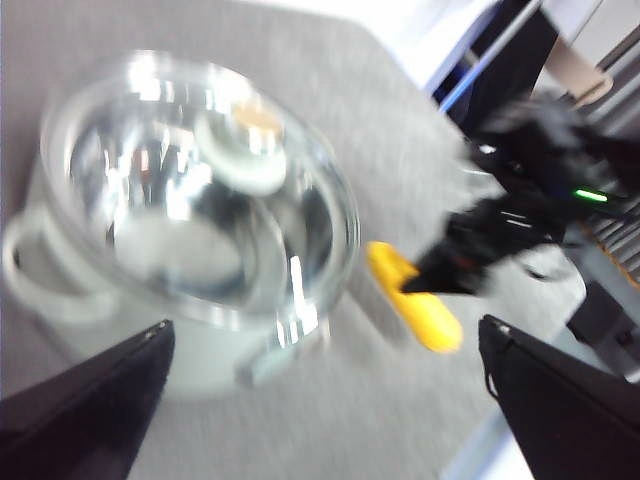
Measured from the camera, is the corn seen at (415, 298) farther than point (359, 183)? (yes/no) No
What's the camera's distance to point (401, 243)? Maybe 65.2 cm.
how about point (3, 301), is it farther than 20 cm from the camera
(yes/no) Yes
